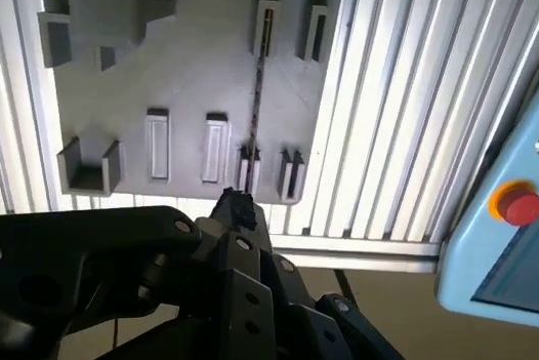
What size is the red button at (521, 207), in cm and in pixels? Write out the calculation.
Actual size ≈ 3.2 cm
Endpoints: (502, 195), (537, 218)
Size in the image = √((537 − 502)² + (218 − 195)²) = 42 px
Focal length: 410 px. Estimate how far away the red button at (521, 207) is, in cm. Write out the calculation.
Distance = focal length × actual size / size in the image = 410 × 3.2 / 42 = 31.2 cm
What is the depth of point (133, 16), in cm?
16.7
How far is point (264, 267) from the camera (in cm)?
12.3
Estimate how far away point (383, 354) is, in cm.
9.9
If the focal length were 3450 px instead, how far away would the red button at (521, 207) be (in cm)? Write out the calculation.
Distance = focal length × actual size / size in the image = 3450 × 3.2 / 42 = 262.9 cm
